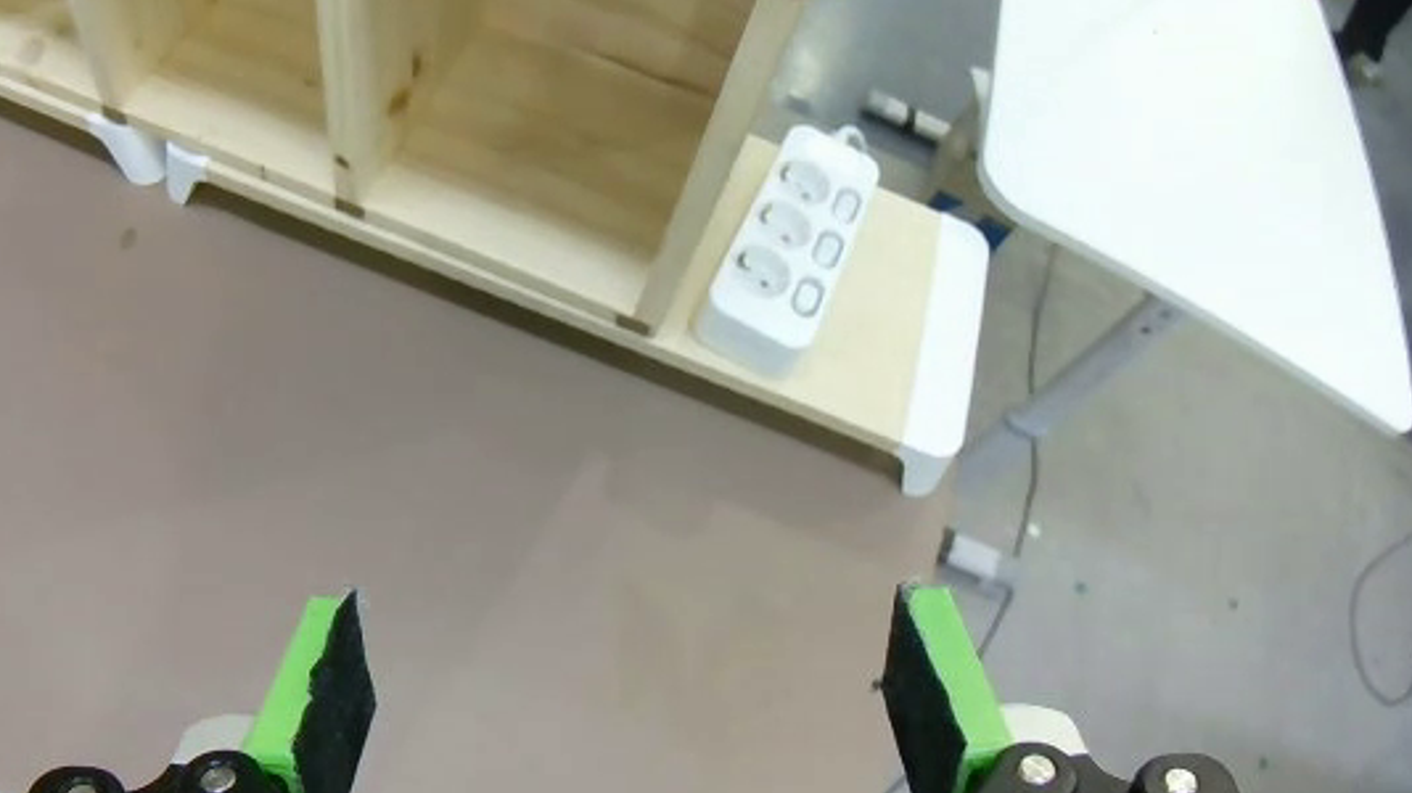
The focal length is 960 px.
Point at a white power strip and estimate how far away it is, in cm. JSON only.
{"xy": [770, 292], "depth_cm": 56.3}
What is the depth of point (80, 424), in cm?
53.9
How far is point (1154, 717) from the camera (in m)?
1.507
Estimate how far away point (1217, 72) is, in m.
0.979
